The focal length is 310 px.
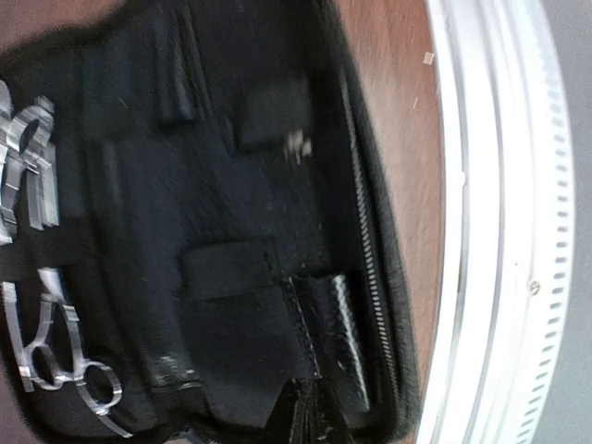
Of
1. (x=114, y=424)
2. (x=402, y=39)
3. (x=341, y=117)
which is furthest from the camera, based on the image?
(x=402, y=39)

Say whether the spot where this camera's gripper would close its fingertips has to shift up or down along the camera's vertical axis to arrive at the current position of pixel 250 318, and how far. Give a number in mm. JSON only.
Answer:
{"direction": "up", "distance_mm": 21}

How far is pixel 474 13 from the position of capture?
15.4 centimetres

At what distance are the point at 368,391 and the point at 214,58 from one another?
13.3 cm

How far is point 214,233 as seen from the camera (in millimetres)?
111

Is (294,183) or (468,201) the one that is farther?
(468,201)

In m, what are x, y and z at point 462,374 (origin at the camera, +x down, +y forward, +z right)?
(0.087, 0.160, 0.097)

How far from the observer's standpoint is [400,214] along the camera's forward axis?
0.485 ft

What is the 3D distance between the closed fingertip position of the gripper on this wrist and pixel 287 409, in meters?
0.021

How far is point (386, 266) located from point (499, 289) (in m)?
0.119

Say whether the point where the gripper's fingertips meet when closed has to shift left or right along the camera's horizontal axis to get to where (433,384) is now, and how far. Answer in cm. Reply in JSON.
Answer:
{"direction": "right", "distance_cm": 7.5}

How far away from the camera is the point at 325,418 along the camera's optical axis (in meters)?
0.070

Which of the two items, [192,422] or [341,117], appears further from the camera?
[192,422]

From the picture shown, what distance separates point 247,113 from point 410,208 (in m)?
0.092

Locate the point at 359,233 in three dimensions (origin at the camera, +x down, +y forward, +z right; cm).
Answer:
(0.1, 9.3, 1.7)

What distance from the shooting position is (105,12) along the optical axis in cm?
11.6

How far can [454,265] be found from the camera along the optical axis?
155mm

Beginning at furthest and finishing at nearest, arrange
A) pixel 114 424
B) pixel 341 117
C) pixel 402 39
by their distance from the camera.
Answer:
pixel 402 39
pixel 114 424
pixel 341 117

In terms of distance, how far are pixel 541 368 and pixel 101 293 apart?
28.3cm

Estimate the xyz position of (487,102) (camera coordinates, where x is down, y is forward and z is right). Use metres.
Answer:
(-0.078, 0.156, 0.111)

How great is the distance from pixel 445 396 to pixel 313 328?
0.122 metres

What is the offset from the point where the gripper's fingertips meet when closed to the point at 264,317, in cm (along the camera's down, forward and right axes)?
(-2.2, 1.5, -1.5)

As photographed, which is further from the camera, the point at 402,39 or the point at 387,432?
the point at 402,39

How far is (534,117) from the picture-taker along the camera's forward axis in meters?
0.162

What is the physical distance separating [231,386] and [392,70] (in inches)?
6.65

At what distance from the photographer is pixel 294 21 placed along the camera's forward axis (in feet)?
0.308

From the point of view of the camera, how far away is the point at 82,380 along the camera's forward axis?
0.111 meters
